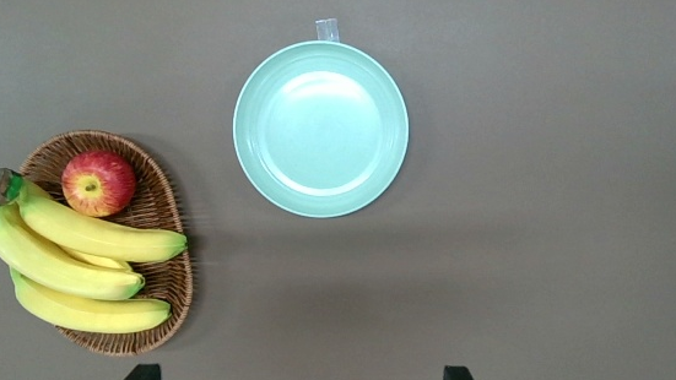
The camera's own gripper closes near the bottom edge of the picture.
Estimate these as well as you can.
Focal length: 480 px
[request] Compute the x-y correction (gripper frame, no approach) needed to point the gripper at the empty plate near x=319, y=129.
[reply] left 0.3 inches; up 4.2 inches
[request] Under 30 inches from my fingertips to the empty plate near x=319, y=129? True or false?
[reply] true
